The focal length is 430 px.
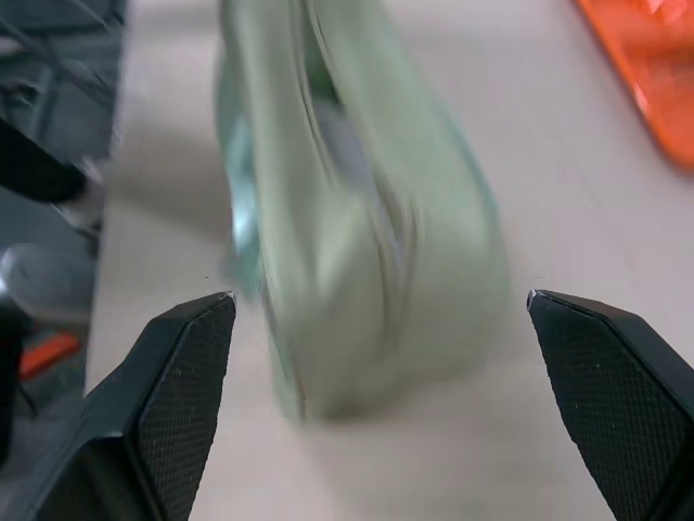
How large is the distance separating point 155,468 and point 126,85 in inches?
16.65

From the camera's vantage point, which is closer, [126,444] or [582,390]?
[126,444]

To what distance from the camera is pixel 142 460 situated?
58 mm

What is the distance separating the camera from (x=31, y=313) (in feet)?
1.310

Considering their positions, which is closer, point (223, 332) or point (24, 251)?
point (223, 332)

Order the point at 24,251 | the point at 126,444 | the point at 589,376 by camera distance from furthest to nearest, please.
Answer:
the point at 24,251
the point at 589,376
the point at 126,444

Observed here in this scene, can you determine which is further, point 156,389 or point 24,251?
point 24,251

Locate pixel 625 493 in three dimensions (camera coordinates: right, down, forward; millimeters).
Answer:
(46, 38, 68)

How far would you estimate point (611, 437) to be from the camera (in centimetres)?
7.2

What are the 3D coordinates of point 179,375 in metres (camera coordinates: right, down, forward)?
(-0.026, 0.019, 0.069)

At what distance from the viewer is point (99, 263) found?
303 mm

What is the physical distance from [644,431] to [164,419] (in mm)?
72

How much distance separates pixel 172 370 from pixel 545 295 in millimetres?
78

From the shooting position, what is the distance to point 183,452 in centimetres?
7.0

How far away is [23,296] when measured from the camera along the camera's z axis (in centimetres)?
39.3

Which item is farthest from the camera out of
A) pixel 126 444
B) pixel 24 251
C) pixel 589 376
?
pixel 24 251

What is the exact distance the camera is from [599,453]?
0.247 ft

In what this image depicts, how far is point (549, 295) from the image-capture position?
0.094 metres

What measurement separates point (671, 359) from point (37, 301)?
1.583 feet

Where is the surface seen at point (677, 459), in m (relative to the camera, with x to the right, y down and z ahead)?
(0.049, 0.029, 0.062)

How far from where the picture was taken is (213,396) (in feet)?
0.277
